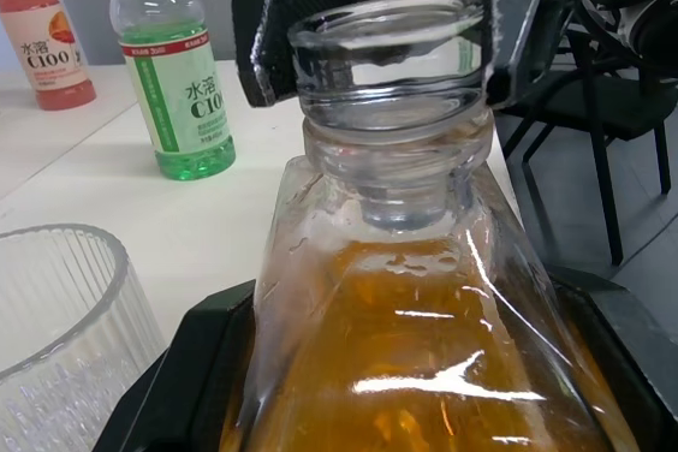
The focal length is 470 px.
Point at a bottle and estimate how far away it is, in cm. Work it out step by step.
Location: (158, 21)
Endpoints: (130, 72), (211, 53)
Span in pixels = √((211 - 130)² + (72 - 53)²) = 83 px
True span ≈ 5.9 cm
Depth = focal length × true span / span in pixels = 470 × 5.9 / 83 = 33.4 cm
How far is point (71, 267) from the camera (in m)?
0.154
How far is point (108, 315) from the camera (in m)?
0.116
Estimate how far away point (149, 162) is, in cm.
40.3
